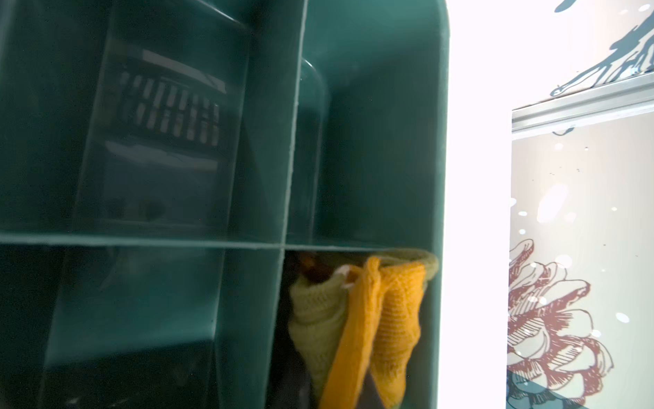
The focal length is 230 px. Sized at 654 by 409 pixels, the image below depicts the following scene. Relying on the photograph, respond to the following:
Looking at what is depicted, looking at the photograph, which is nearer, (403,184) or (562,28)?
(403,184)

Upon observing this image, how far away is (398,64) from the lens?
114 mm

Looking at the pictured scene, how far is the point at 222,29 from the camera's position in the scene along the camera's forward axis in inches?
4.84

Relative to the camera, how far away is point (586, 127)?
38.1cm

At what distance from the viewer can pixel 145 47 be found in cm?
10.4

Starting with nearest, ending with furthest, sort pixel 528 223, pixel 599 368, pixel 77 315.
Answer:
1. pixel 77 315
2. pixel 599 368
3. pixel 528 223

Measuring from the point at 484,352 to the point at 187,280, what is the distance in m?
0.382

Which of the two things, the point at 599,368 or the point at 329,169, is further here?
the point at 599,368

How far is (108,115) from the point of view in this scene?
9.7 cm

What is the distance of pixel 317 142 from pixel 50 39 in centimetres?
12.0

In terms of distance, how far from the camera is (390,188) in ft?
0.358

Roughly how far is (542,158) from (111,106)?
0.579m

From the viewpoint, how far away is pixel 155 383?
105mm

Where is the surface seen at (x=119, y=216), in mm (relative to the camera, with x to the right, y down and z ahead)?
(-87, 5, 98)

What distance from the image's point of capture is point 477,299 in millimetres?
312

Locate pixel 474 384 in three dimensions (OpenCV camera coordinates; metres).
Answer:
(0.188, 0.214, 0.302)

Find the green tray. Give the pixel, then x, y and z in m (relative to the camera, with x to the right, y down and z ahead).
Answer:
(384, 157), at (0.028, -0.021, 0.114)

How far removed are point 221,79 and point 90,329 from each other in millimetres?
118

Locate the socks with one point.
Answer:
[395,310]
